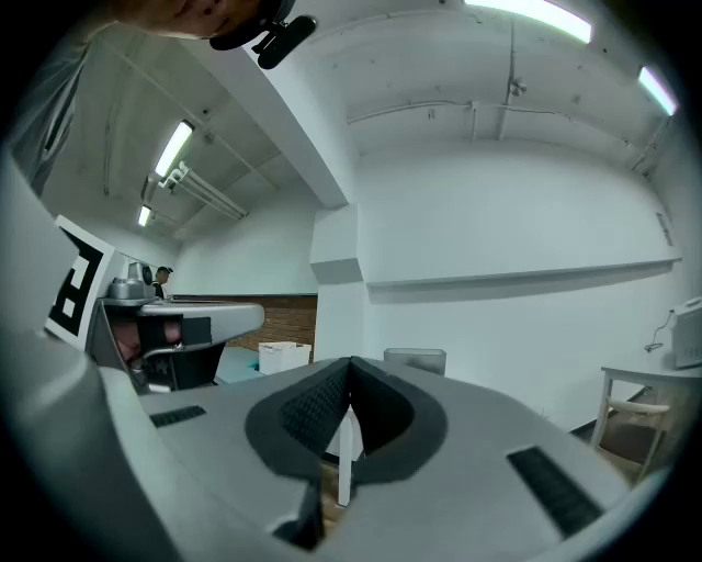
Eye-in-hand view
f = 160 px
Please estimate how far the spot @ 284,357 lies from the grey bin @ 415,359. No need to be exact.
It comes to 0.8 m.

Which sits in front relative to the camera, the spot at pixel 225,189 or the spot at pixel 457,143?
The spot at pixel 457,143, I think.

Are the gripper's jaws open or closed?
The gripper's jaws are open, at least partly, with a gap between them.

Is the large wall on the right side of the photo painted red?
No, that wall is white.

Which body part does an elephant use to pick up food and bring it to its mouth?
An elephant uses its trunk to pick up food.

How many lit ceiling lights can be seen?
Four lights

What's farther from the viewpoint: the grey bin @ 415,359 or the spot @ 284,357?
The spot @ 284,357, it's more distant.

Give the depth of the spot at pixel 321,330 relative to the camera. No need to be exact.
Looks like 1.2 m.

